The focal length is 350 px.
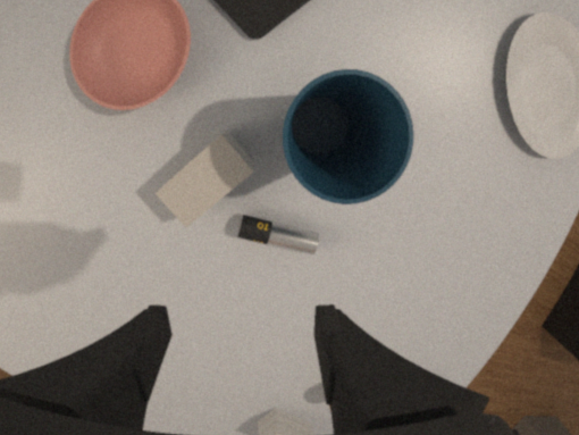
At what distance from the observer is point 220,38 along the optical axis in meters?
0.27

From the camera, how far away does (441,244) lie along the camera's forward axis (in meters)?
0.35

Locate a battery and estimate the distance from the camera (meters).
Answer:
(278, 235), 0.304 meters

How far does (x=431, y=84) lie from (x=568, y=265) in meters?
1.75

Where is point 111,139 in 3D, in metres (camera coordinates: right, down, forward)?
(-0.159, -0.069, 0.284)

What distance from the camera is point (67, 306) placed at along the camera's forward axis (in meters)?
0.33

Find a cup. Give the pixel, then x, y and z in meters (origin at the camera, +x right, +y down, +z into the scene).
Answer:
[347, 136], at (0.050, -0.068, 0.293)

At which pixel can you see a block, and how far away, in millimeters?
[206,180], 263 millimeters

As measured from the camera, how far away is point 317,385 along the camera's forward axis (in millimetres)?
393

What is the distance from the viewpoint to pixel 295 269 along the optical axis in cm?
33.9

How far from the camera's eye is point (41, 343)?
34.9 centimetres

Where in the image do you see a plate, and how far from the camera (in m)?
(551, 85), 0.297 m

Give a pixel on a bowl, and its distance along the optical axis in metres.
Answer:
(129, 45), 0.256 metres

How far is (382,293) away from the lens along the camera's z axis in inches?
14.07

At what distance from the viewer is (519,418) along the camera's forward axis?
1.81 meters

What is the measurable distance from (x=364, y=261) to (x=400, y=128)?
0.17m

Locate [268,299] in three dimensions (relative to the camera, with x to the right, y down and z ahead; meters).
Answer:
(-0.021, 0.082, 0.347)

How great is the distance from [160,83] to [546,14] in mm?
395
